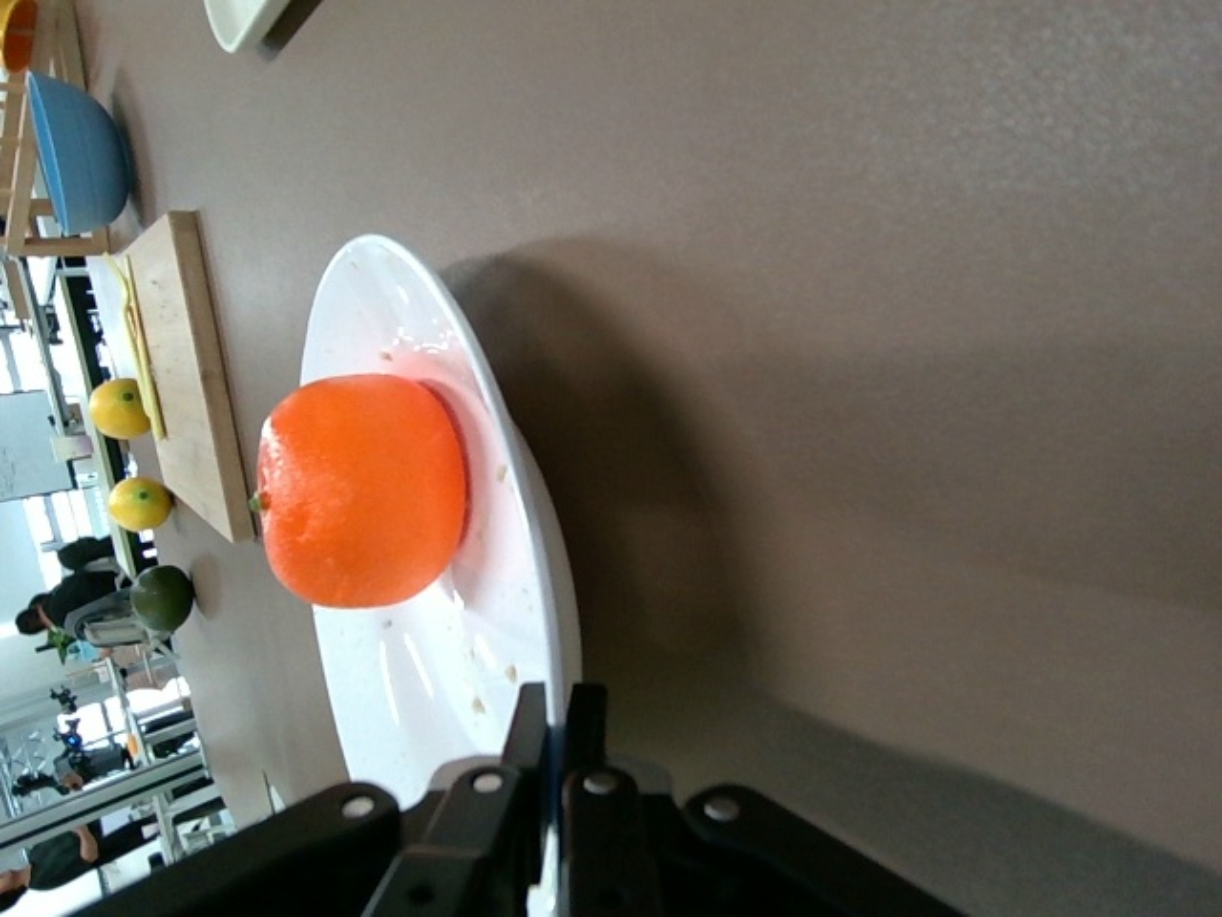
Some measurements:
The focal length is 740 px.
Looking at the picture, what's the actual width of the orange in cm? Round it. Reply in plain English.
The orange measures 6 cm across.

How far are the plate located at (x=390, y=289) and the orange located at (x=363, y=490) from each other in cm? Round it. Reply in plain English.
distance from the plate to the orange is roughly 6 cm

